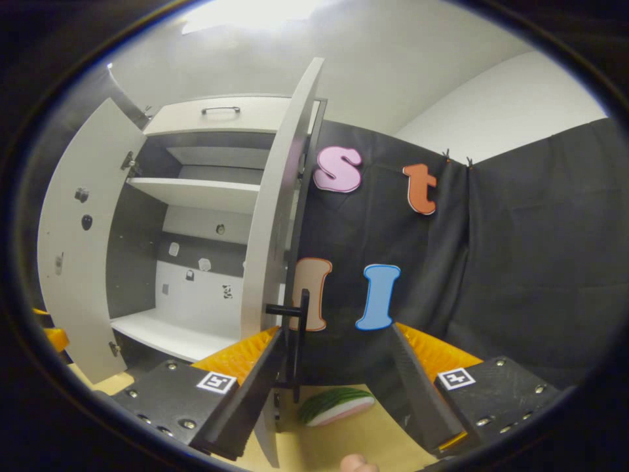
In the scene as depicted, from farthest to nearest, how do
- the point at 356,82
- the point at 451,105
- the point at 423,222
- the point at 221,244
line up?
the point at 356,82, the point at 451,105, the point at 423,222, the point at 221,244

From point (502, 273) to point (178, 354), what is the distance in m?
1.080

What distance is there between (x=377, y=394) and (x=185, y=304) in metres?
0.990

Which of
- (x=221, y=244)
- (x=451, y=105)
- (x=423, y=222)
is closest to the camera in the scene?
(x=221, y=244)

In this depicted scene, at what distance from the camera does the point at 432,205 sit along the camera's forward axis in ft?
2.601

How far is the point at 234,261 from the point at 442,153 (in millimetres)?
1127

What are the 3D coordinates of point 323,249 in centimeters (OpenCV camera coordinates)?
(3.2, 5.6, 76.5)

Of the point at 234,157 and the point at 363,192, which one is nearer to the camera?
the point at 234,157

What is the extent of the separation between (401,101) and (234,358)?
202.4 cm

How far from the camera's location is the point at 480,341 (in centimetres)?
54.5

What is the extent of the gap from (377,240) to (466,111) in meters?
1.204

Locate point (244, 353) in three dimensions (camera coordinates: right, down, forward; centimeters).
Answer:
(-4.4, 7.9, 10.4)

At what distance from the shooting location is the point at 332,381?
2.403ft

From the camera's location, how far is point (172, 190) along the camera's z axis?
45.6cm

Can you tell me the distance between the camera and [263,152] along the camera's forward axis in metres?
0.529

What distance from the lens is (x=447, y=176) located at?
31.58 inches

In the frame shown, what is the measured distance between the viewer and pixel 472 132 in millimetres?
842

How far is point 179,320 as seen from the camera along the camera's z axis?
0.614 meters

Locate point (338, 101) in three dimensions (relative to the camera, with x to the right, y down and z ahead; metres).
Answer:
(0.178, -1.359, 1.516)

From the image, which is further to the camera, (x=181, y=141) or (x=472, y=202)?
(x=472, y=202)

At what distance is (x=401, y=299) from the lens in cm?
78.1

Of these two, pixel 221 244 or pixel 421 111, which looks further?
pixel 421 111

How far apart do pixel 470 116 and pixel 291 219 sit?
1378 millimetres
